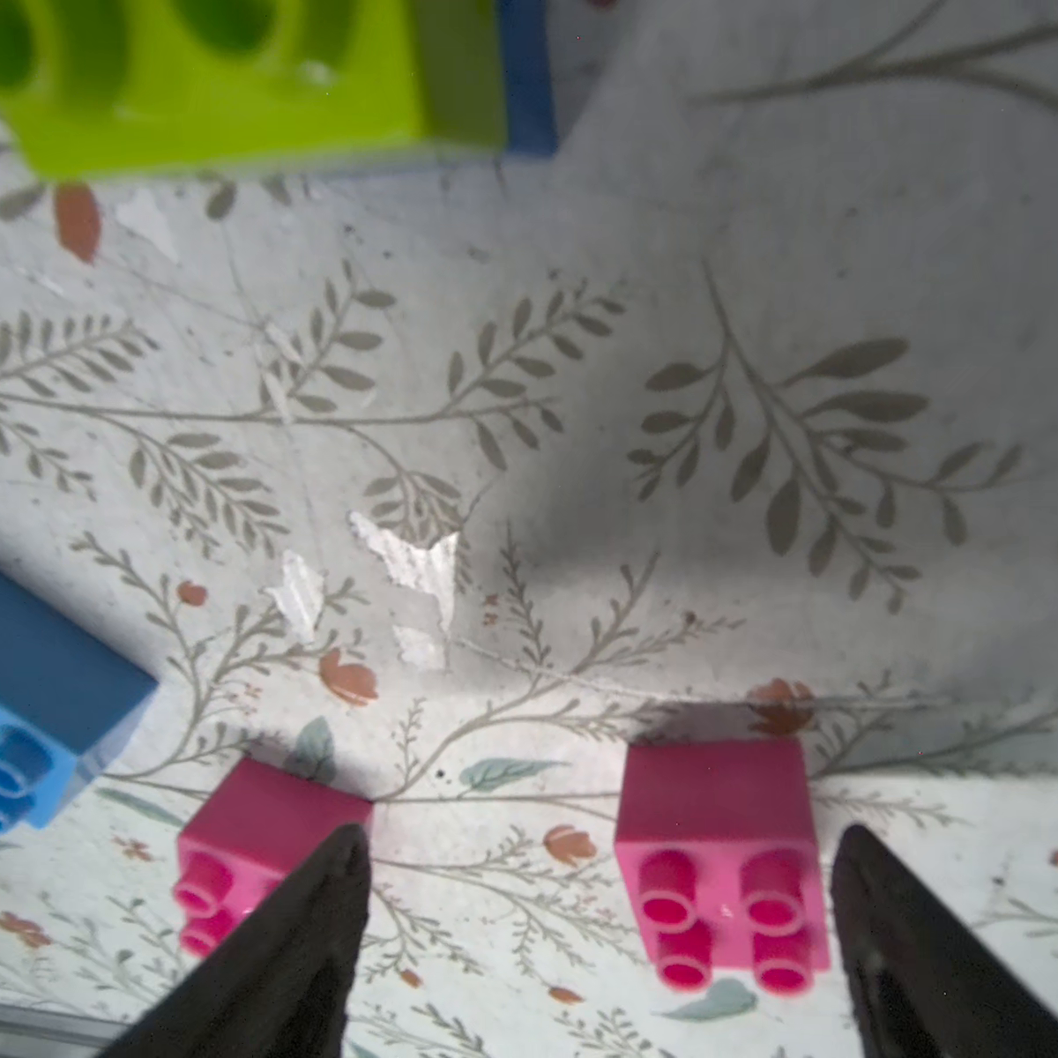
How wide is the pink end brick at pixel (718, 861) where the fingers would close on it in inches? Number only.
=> 1.2
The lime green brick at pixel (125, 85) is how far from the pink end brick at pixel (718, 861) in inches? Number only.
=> 4.2
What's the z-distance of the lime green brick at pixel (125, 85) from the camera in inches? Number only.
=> 1.6
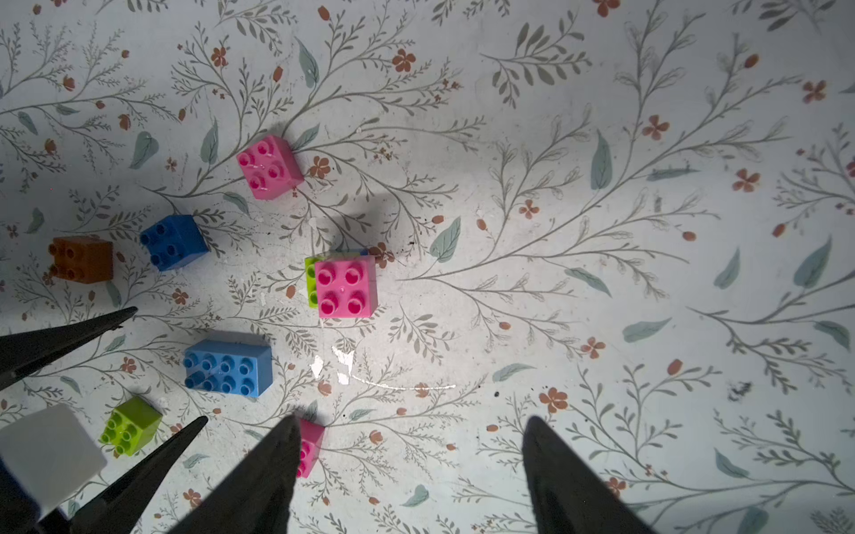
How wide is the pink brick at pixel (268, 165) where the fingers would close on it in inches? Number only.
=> 1.4
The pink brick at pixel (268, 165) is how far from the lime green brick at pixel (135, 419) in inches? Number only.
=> 9.7
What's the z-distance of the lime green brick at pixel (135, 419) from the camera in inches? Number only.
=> 10.3
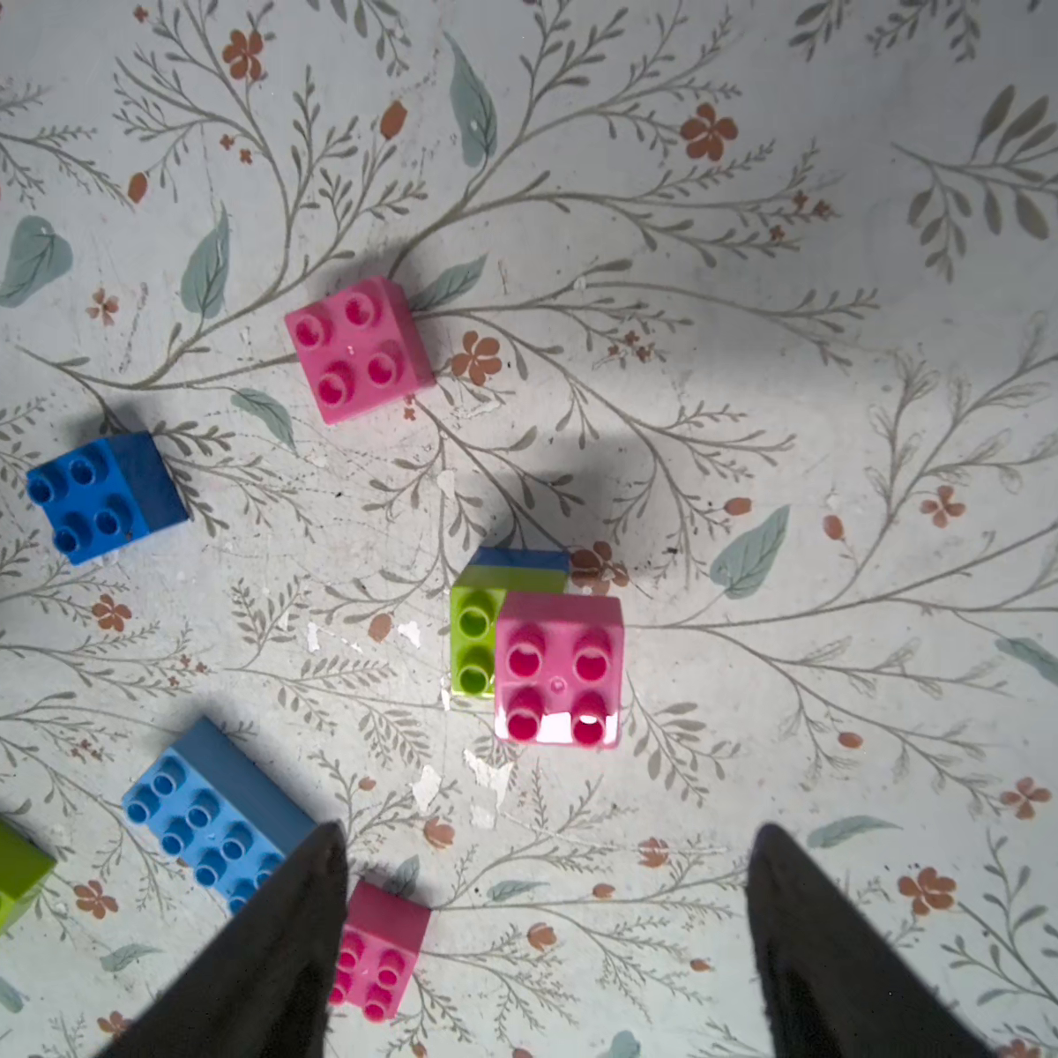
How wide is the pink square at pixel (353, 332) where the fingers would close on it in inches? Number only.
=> 1.4
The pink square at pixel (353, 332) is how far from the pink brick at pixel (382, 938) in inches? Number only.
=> 7.9
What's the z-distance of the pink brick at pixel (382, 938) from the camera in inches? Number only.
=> 8.6
